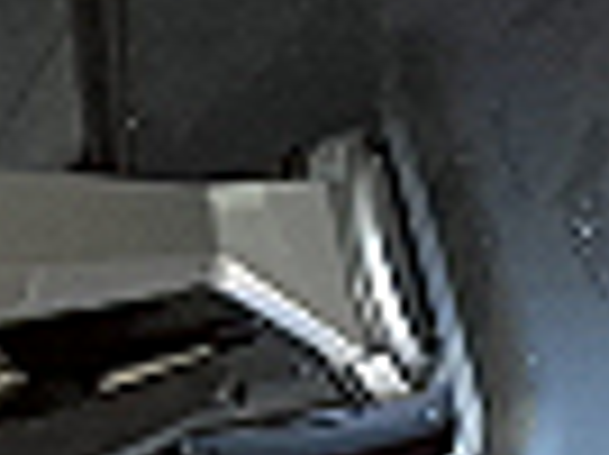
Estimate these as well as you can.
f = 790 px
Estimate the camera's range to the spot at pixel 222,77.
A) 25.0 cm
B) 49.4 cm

B

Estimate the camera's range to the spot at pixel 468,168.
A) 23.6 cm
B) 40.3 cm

B

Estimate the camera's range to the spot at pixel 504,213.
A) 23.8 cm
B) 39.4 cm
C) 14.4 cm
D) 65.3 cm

B

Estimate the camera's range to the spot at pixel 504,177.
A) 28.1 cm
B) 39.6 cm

B

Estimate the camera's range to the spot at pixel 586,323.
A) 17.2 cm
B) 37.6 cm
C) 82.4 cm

B

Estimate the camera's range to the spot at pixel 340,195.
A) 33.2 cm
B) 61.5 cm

A

